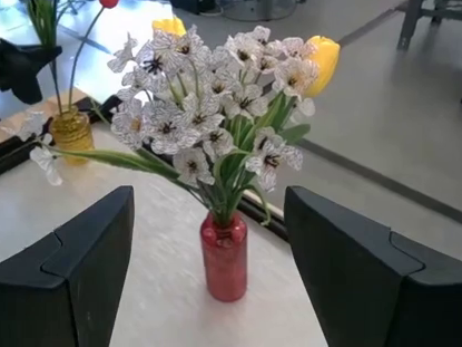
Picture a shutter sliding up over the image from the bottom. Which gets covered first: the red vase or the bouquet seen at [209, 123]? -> The red vase
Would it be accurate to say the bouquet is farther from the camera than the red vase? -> No
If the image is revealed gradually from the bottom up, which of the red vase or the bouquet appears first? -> The red vase
